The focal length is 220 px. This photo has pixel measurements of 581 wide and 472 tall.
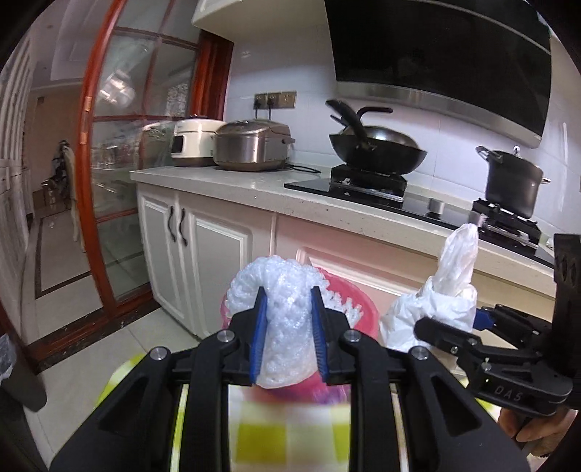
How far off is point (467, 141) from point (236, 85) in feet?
4.078

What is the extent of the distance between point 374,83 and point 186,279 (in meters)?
1.029

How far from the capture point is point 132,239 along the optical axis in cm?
103.2

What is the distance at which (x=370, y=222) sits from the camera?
0.360 meters

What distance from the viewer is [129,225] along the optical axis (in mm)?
995

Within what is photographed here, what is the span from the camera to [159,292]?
99.0cm

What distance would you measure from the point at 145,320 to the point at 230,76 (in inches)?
60.10

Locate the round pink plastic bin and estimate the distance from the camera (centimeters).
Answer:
[368, 315], 32.3 centimeters

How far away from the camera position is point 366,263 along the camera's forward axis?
1.358 feet

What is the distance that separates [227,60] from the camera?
1020 millimetres

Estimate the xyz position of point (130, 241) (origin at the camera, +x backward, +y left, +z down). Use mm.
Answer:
(-1024, 887, 12)

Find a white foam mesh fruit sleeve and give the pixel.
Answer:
(287, 308)

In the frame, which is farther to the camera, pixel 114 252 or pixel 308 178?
pixel 114 252

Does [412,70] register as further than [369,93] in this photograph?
No

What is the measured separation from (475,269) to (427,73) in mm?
688

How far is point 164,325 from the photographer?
101.7cm

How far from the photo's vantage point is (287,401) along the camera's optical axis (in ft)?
0.775

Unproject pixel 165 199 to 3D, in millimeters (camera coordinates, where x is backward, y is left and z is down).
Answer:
(-698, 442, -139)

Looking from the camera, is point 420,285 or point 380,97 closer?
point 420,285
